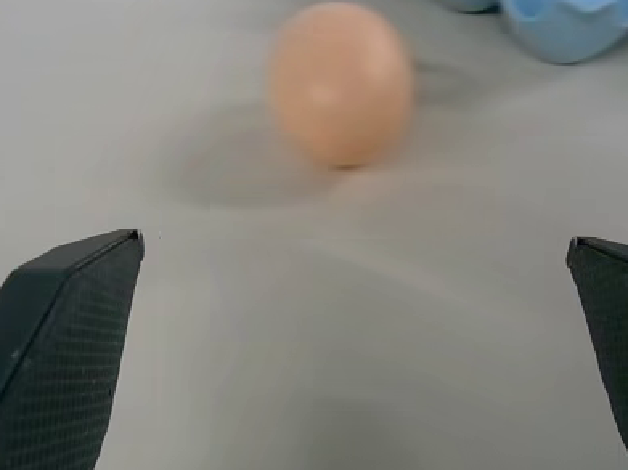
[request] Using depth, how far is point (x=5, y=408) from the loose egg at pixel (x=342, y=82)?
[reply] around 11.8 centimeters
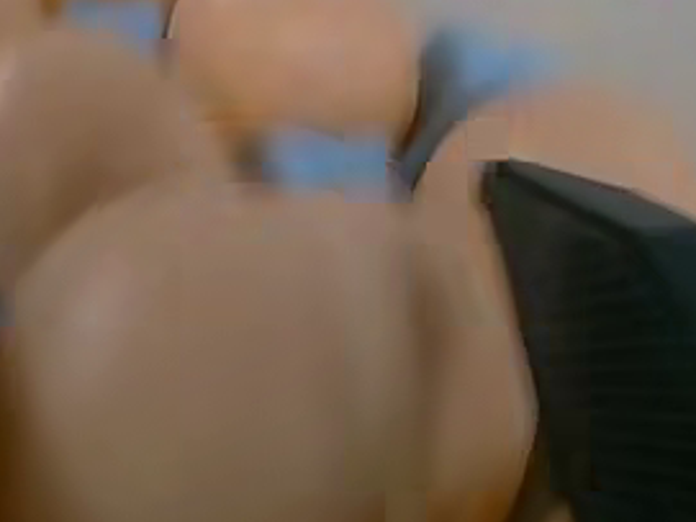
[request] Using depth, how far is the egg at pixel (x=196, y=466) from point (x=317, y=407)?
[reply] around 1.1 centimeters
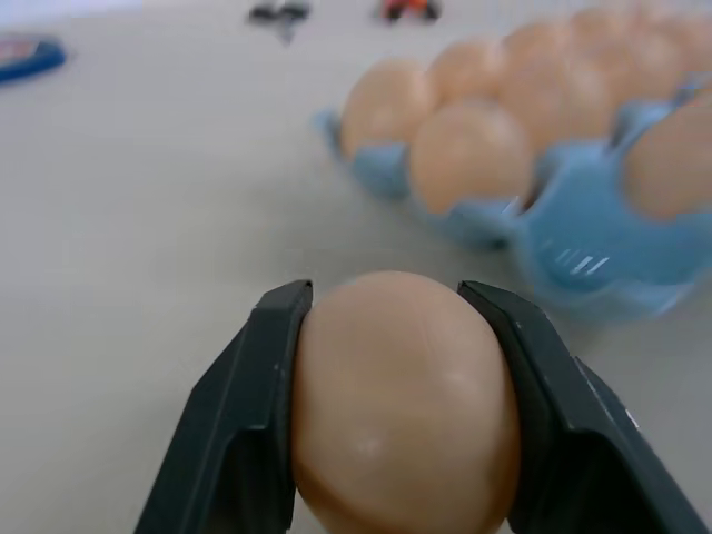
[request] Using depth, how far is the egg at pixel (x=403, y=404) from point (x=636, y=300)?
[reply] around 8.4 centimeters
